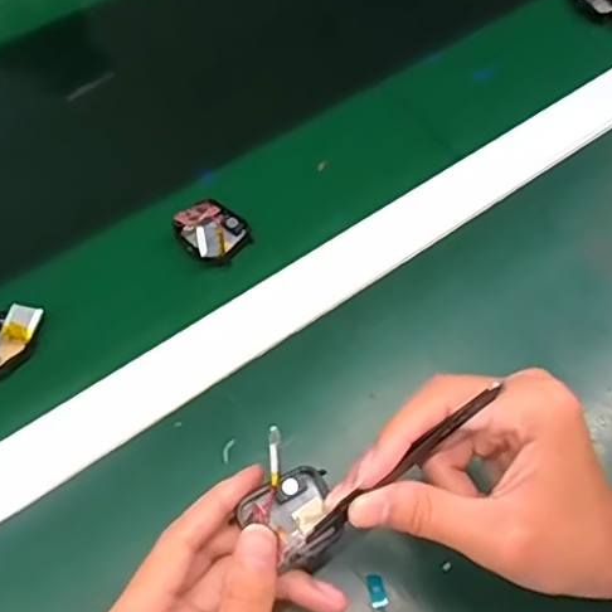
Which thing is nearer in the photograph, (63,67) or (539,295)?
(539,295)

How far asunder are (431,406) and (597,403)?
169 millimetres

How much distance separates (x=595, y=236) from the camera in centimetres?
45.7

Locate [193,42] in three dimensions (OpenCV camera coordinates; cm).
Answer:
(-22.7, -53.2, 143.0)

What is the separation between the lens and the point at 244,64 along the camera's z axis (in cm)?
147.1

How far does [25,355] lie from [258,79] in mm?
1181

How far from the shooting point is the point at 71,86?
1148mm

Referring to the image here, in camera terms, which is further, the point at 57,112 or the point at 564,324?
the point at 57,112

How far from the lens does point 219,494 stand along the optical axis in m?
0.32

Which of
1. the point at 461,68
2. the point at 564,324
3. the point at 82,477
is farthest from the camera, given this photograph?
the point at 461,68

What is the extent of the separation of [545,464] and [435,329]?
0.16 metres

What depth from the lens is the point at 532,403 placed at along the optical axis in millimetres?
281

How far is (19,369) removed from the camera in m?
0.43

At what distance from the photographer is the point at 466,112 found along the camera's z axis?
0.51 m

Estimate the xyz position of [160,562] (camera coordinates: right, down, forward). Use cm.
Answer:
(-6.0, 10.6, 29.5)

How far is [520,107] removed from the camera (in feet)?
1.70

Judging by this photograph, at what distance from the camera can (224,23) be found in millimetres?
1433

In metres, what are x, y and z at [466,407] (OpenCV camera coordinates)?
(0.064, 0.040, 0.280)

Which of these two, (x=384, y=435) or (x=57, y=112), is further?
(x=57, y=112)

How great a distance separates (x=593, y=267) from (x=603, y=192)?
59 mm

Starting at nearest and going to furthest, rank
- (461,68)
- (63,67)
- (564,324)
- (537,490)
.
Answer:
1. (537,490)
2. (564,324)
3. (461,68)
4. (63,67)

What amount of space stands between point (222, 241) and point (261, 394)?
0.11 m

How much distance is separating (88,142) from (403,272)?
0.89 metres
